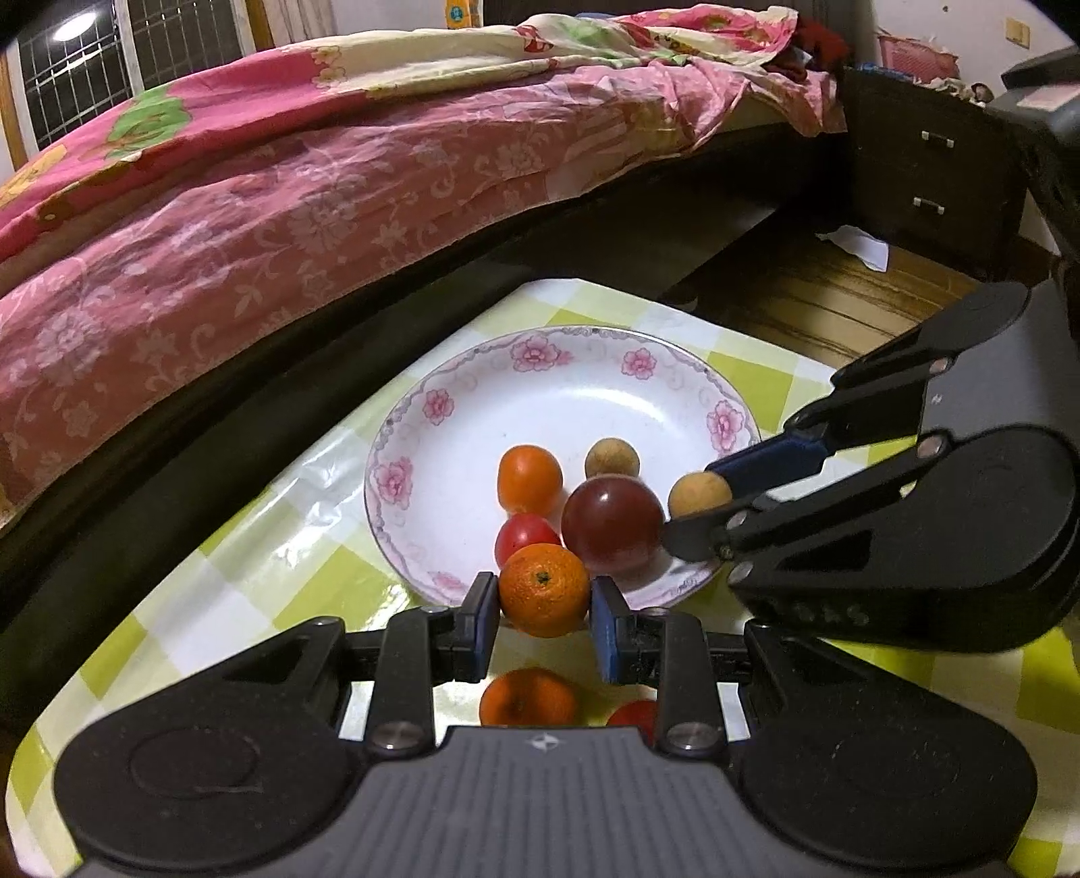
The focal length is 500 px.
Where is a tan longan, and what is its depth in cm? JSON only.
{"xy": [611, 459], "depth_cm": 22.3}
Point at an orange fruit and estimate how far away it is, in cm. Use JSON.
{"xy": [530, 478], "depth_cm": 21.8}
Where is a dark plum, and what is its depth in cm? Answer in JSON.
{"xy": [613, 524], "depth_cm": 18.7}
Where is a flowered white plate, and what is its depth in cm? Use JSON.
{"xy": [406, 432], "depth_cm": 25.2}
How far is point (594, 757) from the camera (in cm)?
5.4
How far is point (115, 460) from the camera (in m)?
0.205
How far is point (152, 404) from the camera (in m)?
0.210
